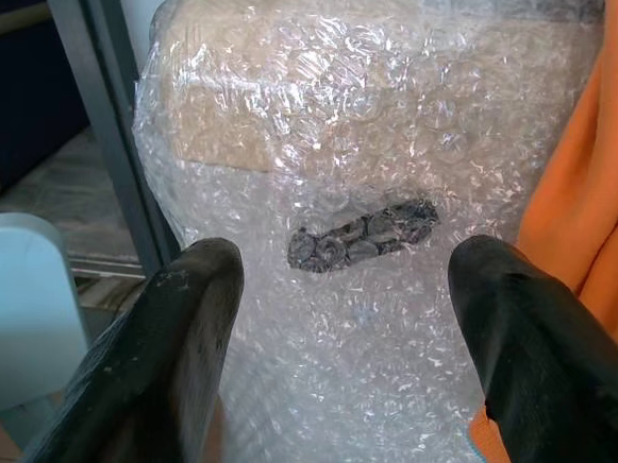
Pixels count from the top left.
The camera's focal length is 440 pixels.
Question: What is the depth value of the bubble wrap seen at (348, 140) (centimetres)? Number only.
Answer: 13.0

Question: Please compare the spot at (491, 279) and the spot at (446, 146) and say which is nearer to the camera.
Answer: spot at (491, 279)

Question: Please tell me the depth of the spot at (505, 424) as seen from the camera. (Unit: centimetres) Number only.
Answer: 7.5

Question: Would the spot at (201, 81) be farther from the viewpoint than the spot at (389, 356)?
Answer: no

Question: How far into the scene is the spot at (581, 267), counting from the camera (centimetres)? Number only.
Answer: 11.9

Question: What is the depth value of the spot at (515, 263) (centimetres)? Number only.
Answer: 8.4

